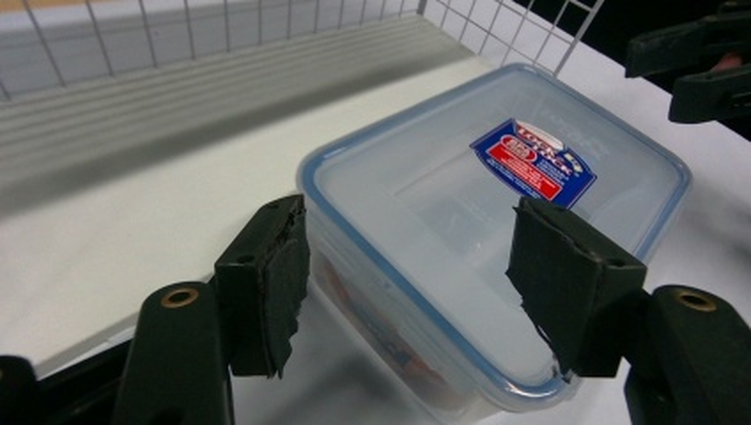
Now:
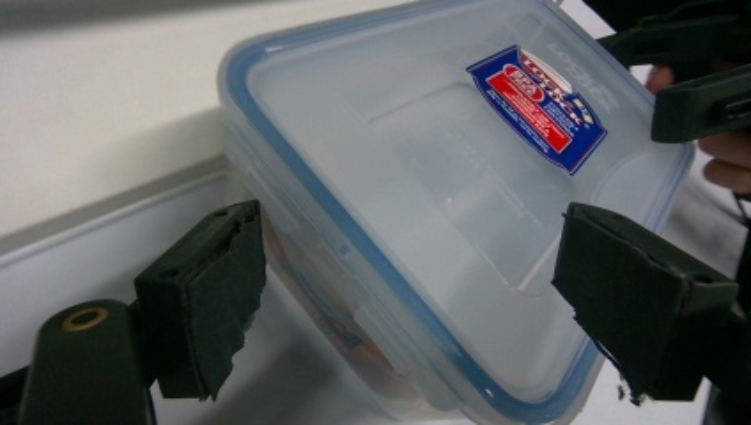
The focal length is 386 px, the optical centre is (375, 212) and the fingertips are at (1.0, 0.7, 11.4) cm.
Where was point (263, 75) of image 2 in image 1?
[324, 174]
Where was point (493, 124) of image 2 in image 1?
[492, 185]
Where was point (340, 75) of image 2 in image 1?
[375, 165]
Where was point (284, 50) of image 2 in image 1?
[337, 154]
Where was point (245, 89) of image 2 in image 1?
[313, 186]
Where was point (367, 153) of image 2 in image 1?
[396, 218]
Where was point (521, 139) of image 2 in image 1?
[516, 193]
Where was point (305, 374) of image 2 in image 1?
[366, 386]
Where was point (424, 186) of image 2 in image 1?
[440, 238]
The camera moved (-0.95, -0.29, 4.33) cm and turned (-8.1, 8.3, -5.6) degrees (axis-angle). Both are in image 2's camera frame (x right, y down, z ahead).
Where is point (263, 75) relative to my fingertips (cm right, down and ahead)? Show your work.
Same point in image 1: (324, 174)
Lens distortion: small
Without the rotation = (324, 174) rotated by (8.1, -8.3, 5.6) degrees = (270, 108)
Disparity in y = 108 - 75 = 33 px
Pixels from centre = 108 - 212 = -104 px
Depth = (focal length · move down - pixels from centre · move ahead) / disparity = (386 · (-0.29) - (-104) · 4.33) / 33 = (-111.94 - (-450.32)) / 33 = 338.38 / 33 = 10.3 cm
Right of the camera = (x - centre x) · depth / focal length = (263 - 375) · 10.3 / 386 = -3.0 cm
Down from the camera = (y - centre y) · depth / focal length = (75 - 212) · 10.3 / 386 = -3.7 cm
From the fingertips = (right, down, depth) - fingertips = (-3.0, -3.7, 10.3) - (1.0, 0.7, 11.4) = (-4.0, -4.4, -1.1) cm
Between the fingers? no
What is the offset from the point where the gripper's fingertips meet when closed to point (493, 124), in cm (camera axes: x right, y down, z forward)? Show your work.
Same point in image 1: (492, 185)
Lens distortion: small
Without the rotation = (492, 185) rotated by (8.1, -8.3, 5.6) degrees = (439, 140)
Disparity in x = 439 - 493 = -54 px
Pixels from centre = 439 - 375 = 64 px
Depth = (focal length · move right - pixels from centre · move ahead) / disparity = (386 · (-0.95) - 64 · 4.33) / (-54) = (-366.7 - 277.12) / (-54) = -643.82 / (-54) = 11.9 cm
Right of the camera = (x - centre x) · depth / focal length = (493 - 375) · 11.9 / 386 = 3.6 cm
Down from the camera = (y - centre y) · depth / focal length = (124 - 212) · 11.9 / 386 = -2.7 cm
From the fingertips = (right, down, depth) - fingertips = (3.6, -2.7, 11.9) - (1.0, 0.7, 11.4) = (2.6, -3.4, 0.5) cm
Between the fingers? no
